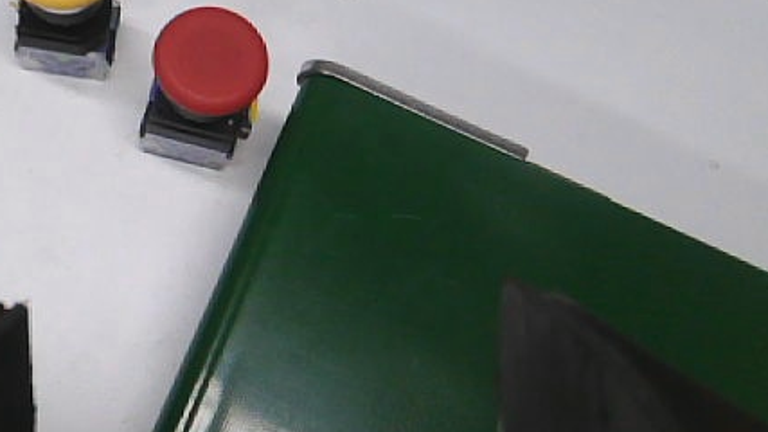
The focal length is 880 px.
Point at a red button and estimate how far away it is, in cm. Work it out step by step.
Pixel: (209, 51)
Edge pixels: (153, 62), (267, 62)
Apparent span = 267 - 153 = 114 px
Physical span ~ 3.7 cm
Distance from the camera = focal length * physical span / apparent span = 880 * 3.7 / 114 = 28.6 cm
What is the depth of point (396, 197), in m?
0.290
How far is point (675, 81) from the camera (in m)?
0.403
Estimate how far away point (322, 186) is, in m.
0.286
